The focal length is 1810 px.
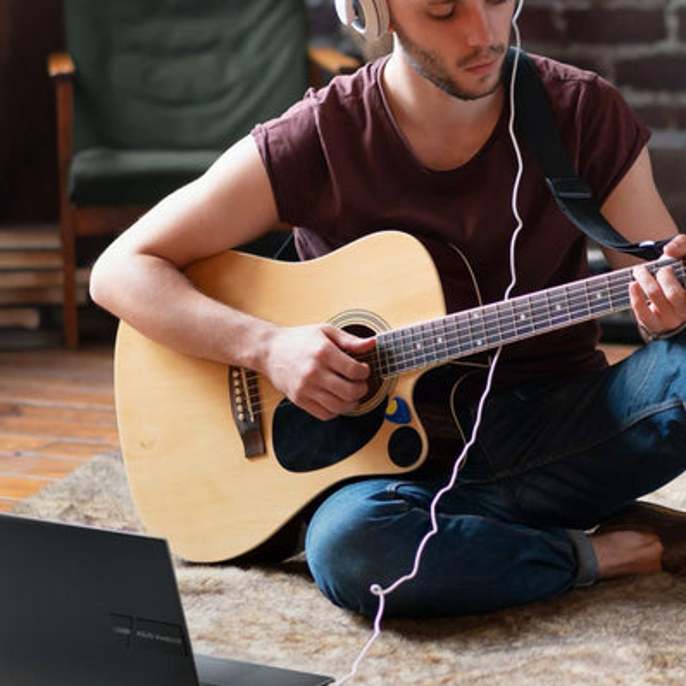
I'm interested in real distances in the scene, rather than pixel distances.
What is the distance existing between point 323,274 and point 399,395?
202 mm

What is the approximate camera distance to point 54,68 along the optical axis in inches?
162

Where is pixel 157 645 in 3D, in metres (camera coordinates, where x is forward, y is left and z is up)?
(1.75, 0.18, -0.29)

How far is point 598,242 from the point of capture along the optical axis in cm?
214

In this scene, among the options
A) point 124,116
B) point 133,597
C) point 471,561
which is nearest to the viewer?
point 133,597

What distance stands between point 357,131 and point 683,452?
574 mm

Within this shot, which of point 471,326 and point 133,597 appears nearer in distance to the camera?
point 133,597

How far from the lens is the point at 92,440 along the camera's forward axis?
325cm

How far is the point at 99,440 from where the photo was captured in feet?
10.7

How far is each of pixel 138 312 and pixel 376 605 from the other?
1.66ft

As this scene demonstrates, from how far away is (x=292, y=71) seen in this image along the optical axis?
169 inches

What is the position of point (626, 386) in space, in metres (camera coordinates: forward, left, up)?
(2.22, -0.35, -0.05)

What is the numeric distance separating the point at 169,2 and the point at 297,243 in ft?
6.87

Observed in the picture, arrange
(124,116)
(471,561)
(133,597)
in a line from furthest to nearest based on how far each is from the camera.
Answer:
(124,116)
(471,561)
(133,597)

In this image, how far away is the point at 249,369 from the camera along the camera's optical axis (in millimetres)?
2327

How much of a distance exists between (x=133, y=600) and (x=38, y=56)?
3157 mm

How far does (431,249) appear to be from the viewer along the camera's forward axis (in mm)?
2293

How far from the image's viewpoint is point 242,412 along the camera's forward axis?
2.34 metres

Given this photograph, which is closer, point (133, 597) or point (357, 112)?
point (133, 597)

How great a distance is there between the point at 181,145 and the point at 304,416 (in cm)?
210

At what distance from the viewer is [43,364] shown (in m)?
3.92

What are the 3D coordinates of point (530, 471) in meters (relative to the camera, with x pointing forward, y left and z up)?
(2.27, -0.24, -0.16)
